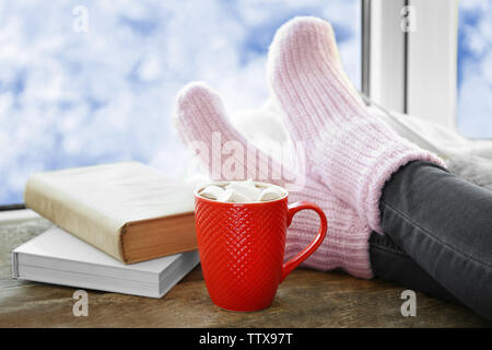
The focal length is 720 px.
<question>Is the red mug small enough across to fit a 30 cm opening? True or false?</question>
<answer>True</answer>
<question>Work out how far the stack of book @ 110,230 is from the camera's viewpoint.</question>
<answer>~72 cm</answer>
